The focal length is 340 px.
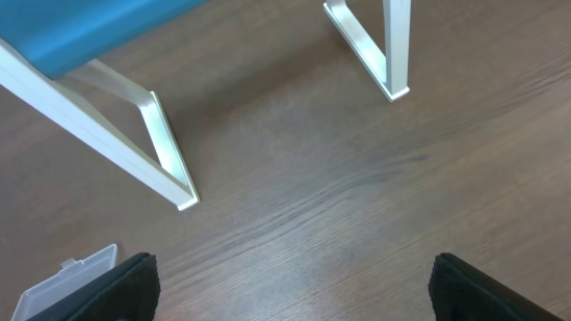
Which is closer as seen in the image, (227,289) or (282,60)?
(227,289)

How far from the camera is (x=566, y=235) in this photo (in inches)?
13.38

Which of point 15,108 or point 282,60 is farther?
point 15,108

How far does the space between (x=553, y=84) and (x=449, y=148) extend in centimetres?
14.4

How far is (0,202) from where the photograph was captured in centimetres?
46.5

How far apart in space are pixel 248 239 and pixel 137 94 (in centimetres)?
22.3

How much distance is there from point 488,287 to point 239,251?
0.34 meters

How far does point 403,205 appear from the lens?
377 mm

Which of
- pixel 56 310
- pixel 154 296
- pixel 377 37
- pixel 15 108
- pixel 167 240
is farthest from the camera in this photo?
pixel 15 108

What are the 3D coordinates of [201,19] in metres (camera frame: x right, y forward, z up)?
(-0.124, 0.499, 0.208)

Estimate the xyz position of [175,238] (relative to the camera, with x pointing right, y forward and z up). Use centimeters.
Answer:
(-13.1, 41.1, -9.3)

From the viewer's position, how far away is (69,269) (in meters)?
0.42

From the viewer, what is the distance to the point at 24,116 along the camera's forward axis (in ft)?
1.64

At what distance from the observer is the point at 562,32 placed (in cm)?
40.0

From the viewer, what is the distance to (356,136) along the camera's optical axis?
40.9 centimetres

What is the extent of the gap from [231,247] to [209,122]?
16.4cm

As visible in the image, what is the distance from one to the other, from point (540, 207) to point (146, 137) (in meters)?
0.47

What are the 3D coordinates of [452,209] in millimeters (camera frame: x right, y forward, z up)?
(182, 366, -53)

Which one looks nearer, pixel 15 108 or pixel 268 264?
pixel 268 264

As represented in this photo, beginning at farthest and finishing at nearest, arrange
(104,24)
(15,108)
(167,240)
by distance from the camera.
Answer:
1. (15,108)
2. (167,240)
3. (104,24)

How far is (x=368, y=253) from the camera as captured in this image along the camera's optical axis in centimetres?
36.9

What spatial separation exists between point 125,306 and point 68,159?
464mm

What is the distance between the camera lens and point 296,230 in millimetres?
389
